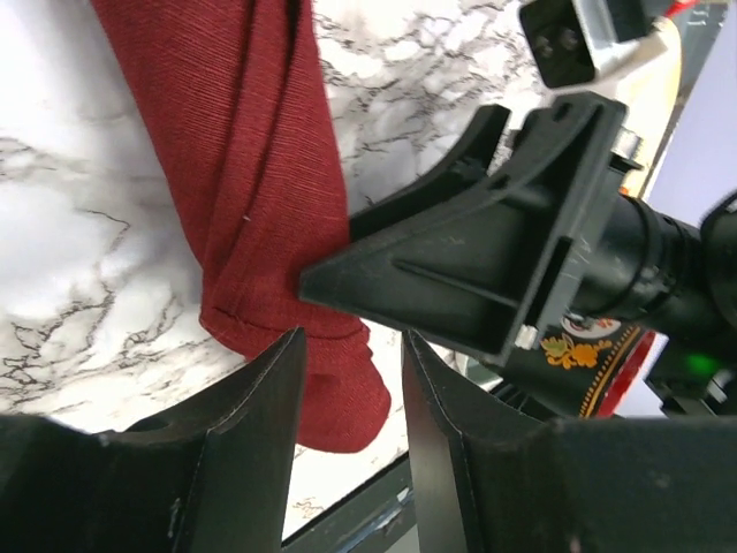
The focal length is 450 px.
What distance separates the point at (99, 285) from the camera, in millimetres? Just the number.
160
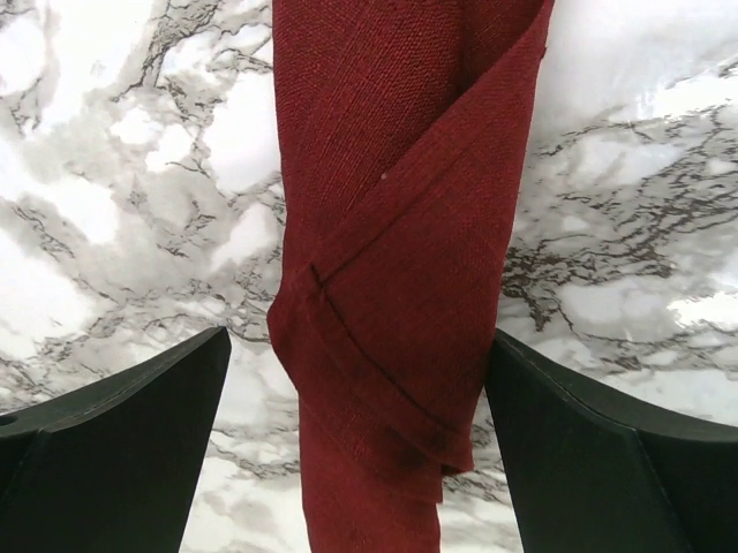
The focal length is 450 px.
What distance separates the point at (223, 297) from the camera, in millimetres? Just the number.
201
